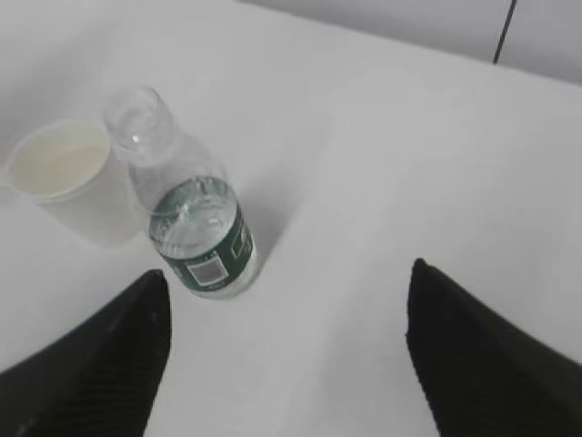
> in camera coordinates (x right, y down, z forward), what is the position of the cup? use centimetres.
(-17.4, -2.7, 34.2)
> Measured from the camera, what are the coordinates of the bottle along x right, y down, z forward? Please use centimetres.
(-6.1, -0.2, 25.0)
